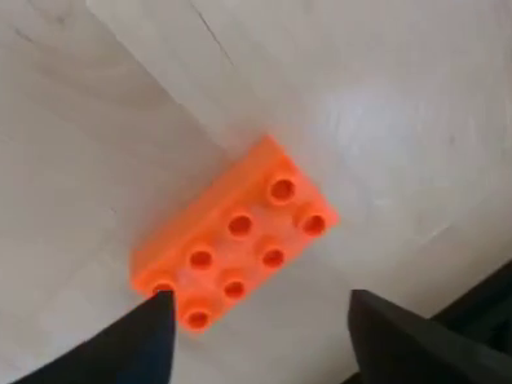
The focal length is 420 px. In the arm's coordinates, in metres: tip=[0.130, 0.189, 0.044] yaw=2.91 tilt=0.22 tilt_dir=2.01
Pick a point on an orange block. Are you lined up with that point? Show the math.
Orange block: at (233, 250)
Going straight down, the gripper lands at: (239, 238)
Error right in the picture: about -0.002 m
Error up in the picture: about -0.006 m
Picture right, in the arm's axes = (cos(yaw), sin(yaw)) = (cos(2.91), sin(2.91)) = (-0.973, 0.230)
Picture up, in the arm's axes = (-sin(yaw), cos(yaw)) = (-0.230, -0.973)
Move = error right * picture right + error up * picture up = -0.002 * (-0.973, 0.230) + (-0.006) * (-0.230, -0.973) = (0.003, 0.005) m
New position = tip + move = (0.130, 0.189) + (0.003, 0.005) = (0.133, 0.194) m
Length of the move = sqrt(0.003^2 + 0.005^2) = 0.006 m
Lined up (within 0.02 m)? 0.006 < 0.02, so yes
